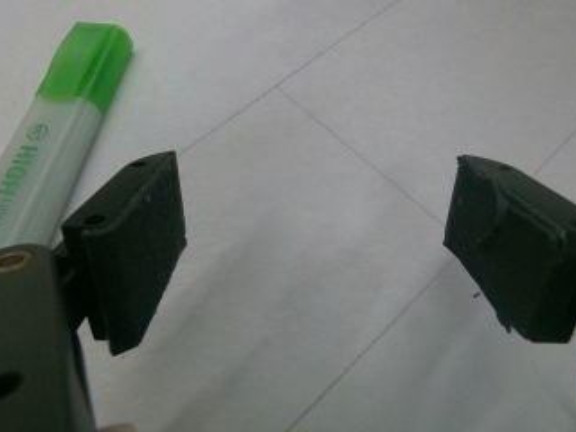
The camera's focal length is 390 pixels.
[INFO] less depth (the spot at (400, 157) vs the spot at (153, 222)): the spot at (153, 222)
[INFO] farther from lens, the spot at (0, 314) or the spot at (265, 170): the spot at (265, 170)
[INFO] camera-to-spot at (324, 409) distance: 10.6 centimetres
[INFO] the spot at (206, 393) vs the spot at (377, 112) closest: the spot at (206, 393)
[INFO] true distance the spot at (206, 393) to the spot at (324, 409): 3.3 centimetres
